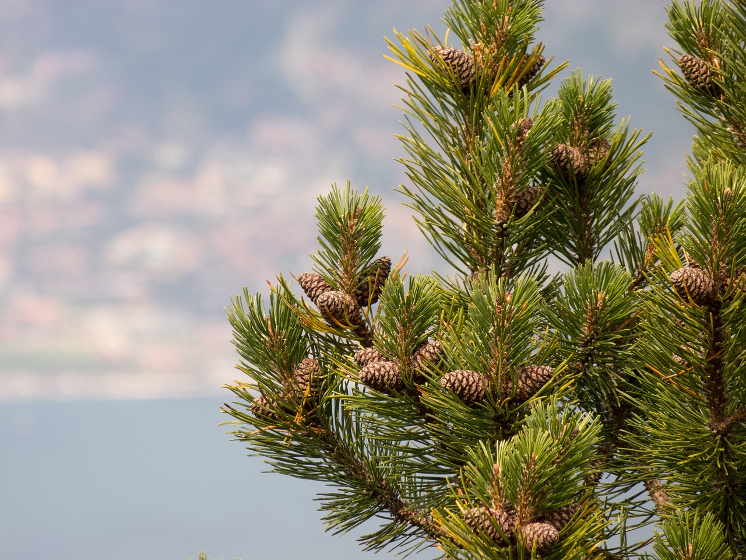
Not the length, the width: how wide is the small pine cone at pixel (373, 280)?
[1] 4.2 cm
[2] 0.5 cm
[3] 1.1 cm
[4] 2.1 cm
[4] 2.1 cm
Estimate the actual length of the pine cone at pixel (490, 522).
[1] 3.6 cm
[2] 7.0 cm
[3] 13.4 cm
[1] 3.6 cm
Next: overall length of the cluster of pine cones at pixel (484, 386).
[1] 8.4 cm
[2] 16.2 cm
[1] 8.4 cm
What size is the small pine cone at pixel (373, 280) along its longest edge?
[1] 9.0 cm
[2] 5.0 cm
[2] 5.0 cm
